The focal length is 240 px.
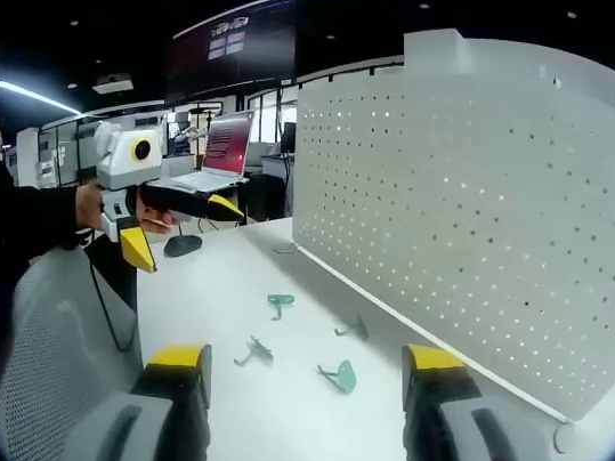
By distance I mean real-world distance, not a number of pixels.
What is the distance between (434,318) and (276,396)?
0.792 ft

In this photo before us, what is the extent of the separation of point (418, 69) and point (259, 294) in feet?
9.87

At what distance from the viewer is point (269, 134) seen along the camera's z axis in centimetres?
518.8

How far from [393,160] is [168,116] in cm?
668.4

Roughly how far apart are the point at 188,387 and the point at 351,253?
0.39m

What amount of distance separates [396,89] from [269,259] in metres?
0.42

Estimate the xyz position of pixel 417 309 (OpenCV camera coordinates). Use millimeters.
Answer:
(168, 120, 329)

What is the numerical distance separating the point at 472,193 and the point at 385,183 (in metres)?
0.14

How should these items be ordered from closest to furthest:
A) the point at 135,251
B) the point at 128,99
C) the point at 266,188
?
1. the point at 135,251
2. the point at 266,188
3. the point at 128,99

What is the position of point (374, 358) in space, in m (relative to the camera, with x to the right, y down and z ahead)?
(0.091, 0.172, 0.284)

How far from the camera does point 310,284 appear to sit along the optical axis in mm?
448

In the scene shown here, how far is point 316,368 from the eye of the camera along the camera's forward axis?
10.60 inches

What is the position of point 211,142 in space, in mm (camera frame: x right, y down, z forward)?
(-398, -371, 905)

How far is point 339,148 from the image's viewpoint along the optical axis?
0.41m

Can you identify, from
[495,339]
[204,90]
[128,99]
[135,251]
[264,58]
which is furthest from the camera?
[128,99]

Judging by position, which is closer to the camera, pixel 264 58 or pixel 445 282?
pixel 445 282

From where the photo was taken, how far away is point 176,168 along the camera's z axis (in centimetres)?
352.5

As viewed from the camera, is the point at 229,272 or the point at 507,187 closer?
the point at 507,187

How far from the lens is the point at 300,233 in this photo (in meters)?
0.56

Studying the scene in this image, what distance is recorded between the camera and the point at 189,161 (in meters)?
3.70

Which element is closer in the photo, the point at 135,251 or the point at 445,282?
the point at 135,251

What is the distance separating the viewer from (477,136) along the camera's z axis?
21.2 cm

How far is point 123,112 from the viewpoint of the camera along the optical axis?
4.31m
